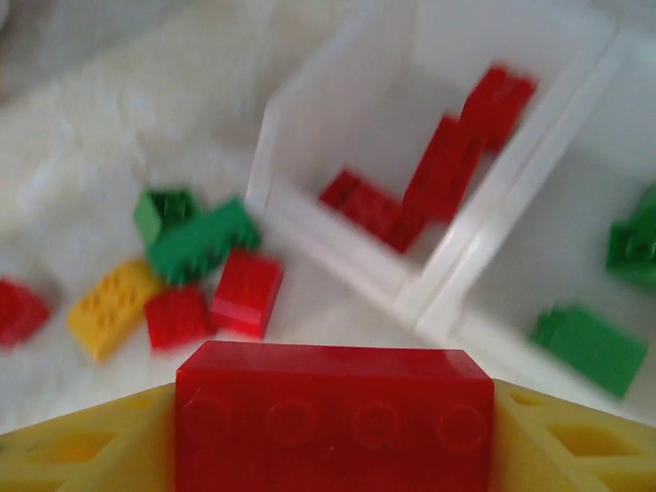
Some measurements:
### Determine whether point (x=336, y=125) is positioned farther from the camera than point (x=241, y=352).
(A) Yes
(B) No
(A)

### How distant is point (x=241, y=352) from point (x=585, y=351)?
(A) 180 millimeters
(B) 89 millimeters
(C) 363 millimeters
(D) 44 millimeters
(A)

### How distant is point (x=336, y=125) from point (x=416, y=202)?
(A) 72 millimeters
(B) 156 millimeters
(A)

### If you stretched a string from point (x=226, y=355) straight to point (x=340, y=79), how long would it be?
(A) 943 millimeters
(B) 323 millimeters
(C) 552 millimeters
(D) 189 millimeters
(D)

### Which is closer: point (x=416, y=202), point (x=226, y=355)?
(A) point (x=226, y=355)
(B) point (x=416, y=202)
(A)

